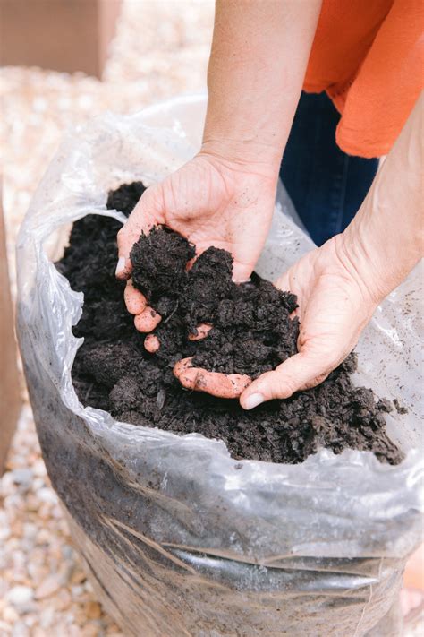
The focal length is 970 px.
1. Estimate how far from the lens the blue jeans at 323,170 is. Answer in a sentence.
Looking through the camera, the blue jeans at 323,170 is about 130.2 cm away.
